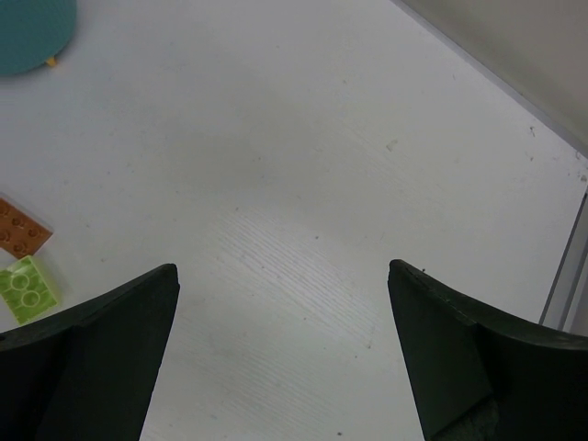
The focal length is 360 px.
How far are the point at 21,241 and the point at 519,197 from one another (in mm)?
542

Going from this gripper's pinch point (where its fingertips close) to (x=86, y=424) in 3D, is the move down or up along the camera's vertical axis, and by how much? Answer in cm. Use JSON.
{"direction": "down", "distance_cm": 2.8}

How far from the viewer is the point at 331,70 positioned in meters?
0.42

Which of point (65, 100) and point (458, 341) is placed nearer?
point (458, 341)

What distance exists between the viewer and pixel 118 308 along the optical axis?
100 mm

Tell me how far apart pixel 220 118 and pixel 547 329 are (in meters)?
0.35

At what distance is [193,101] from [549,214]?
0.46 m

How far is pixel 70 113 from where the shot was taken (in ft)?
1.12

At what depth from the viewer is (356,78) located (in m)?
0.43

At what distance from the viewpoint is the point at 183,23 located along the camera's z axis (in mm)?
389

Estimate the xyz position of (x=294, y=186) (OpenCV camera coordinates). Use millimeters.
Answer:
(-2, -38, 385)

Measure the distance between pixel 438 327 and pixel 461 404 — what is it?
1.9cm

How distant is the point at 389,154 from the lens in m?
0.42

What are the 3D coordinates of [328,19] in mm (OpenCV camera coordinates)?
(39, -247, 437)

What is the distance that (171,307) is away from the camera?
0.14 m

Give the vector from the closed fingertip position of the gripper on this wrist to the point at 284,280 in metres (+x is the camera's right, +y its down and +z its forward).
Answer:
(-0.006, 0.038, 0.214)

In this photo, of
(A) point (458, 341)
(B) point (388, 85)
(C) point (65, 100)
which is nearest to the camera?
(A) point (458, 341)

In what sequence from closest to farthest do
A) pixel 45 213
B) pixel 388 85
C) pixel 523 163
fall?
1. pixel 45 213
2. pixel 388 85
3. pixel 523 163

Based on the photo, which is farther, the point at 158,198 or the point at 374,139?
the point at 374,139

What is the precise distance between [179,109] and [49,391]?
340 millimetres

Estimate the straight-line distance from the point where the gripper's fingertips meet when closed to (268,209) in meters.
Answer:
0.23

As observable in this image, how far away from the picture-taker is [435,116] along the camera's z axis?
44.9 cm

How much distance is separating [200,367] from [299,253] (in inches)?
5.62

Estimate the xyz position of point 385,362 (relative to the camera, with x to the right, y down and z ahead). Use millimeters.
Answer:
(92, 144, 373)

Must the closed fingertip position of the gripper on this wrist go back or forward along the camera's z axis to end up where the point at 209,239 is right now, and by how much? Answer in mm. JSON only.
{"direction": "forward", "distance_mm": 203}

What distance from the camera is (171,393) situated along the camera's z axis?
31.8 centimetres

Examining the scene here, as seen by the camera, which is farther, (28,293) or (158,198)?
(158,198)
